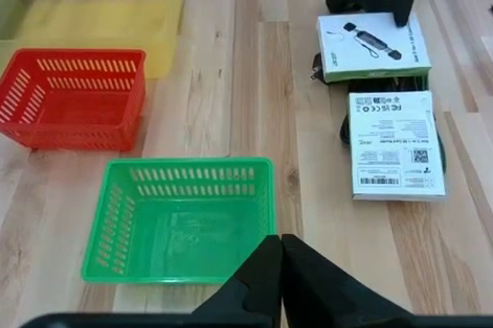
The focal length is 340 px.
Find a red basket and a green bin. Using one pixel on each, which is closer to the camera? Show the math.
Red basket: pixel (65, 103), depth ≈ 41.5 cm
Green bin: pixel (183, 223), depth ≈ 34.0 cm
Compare the depths: 34.0 < 41.5
Answer: green bin
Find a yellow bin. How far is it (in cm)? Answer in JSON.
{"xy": [0, 26], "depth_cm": 46.1}
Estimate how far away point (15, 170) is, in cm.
37.3
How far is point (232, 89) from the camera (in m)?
0.429
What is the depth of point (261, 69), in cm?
44.5
